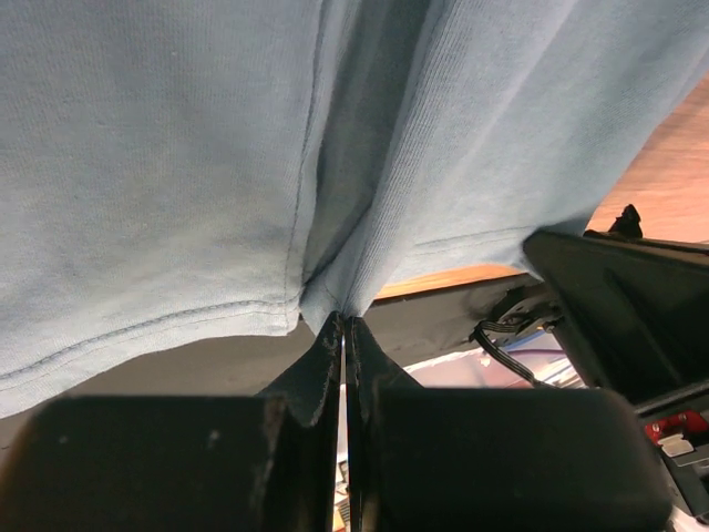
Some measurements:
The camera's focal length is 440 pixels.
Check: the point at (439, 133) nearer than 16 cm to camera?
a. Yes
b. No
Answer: a
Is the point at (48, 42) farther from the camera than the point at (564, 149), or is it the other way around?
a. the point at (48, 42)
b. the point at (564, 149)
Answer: b
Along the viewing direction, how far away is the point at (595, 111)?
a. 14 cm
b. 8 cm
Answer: a
